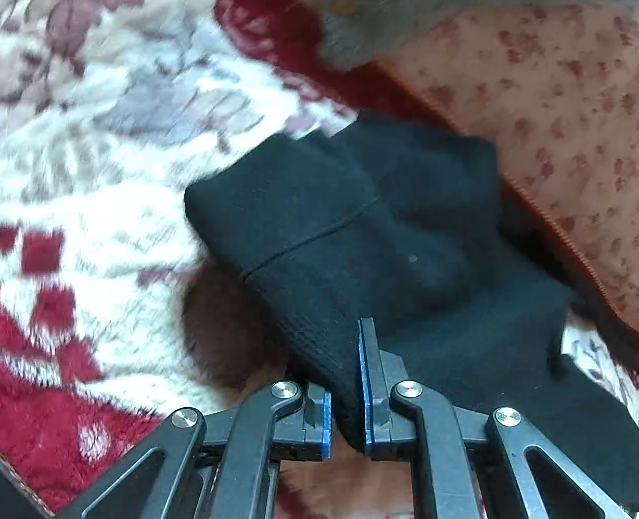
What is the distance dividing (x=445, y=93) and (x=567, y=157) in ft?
0.648

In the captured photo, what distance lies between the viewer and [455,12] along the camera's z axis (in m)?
0.290

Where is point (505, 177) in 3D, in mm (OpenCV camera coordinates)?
(241, -107, 359)

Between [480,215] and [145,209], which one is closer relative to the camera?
[145,209]

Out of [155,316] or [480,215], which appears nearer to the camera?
[155,316]

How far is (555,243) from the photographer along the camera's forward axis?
373mm

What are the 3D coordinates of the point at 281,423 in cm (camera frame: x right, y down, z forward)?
(-1.0, 4.2, 7.5)

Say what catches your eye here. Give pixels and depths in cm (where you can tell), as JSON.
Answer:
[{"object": "pink-printed pillow", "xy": [605, 145], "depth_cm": 30.7}, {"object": "black pants", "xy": [397, 224]}]

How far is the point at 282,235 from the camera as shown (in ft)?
0.416

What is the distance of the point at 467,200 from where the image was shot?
19.0 centimetres

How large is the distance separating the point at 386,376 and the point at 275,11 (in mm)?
418

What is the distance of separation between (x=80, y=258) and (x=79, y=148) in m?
0.086

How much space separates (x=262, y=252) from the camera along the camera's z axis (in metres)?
0.121

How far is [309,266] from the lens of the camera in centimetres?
12.7

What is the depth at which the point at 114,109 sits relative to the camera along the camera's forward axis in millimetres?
183

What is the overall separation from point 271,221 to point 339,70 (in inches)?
11.46

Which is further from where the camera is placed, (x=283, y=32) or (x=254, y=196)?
(x=283, y=32)

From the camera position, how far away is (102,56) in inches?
7.30
